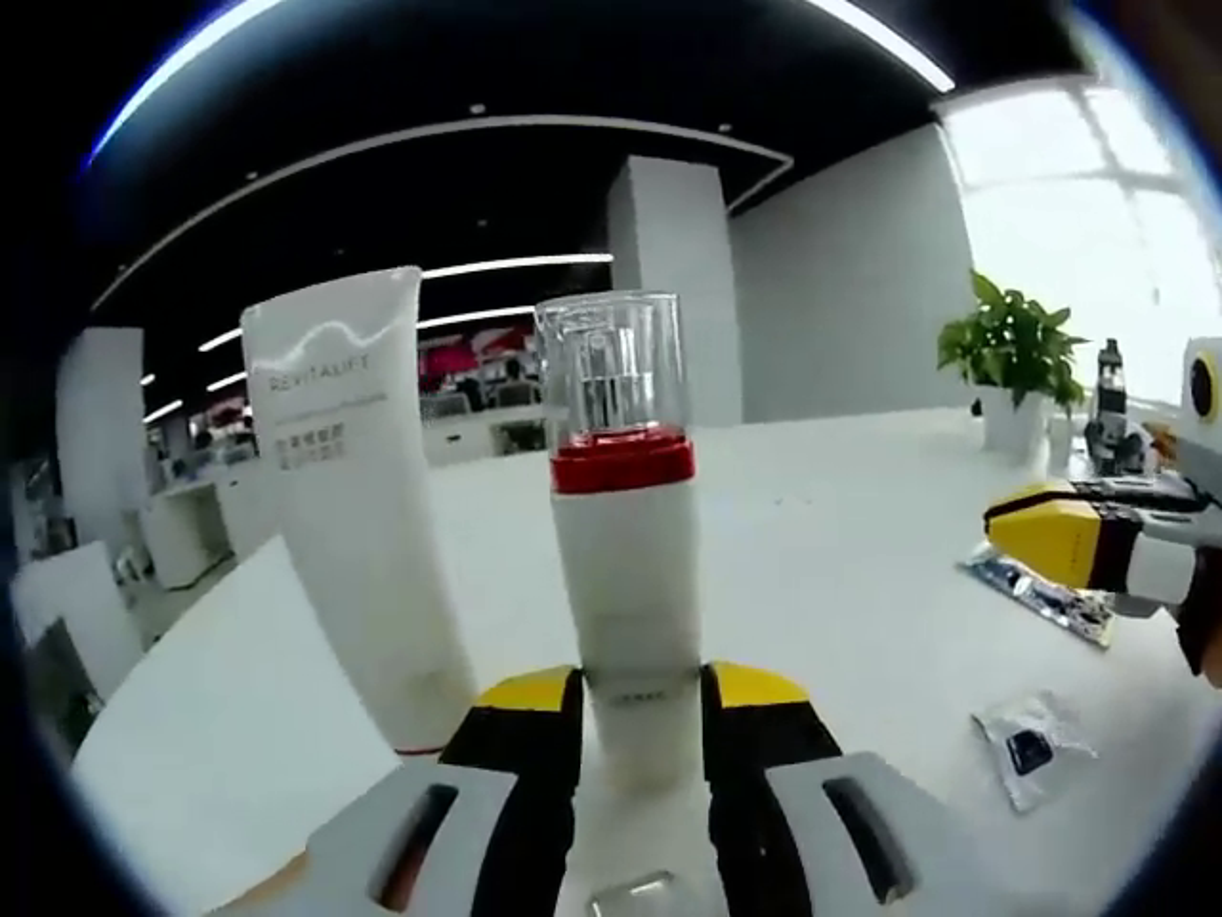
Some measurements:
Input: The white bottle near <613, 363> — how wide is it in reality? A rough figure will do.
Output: 0.03m
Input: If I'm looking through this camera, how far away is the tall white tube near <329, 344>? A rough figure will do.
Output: 0.08m
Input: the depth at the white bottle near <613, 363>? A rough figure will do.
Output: 0.08m
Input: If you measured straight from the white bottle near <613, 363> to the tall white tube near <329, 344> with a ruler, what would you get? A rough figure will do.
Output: 0.08m
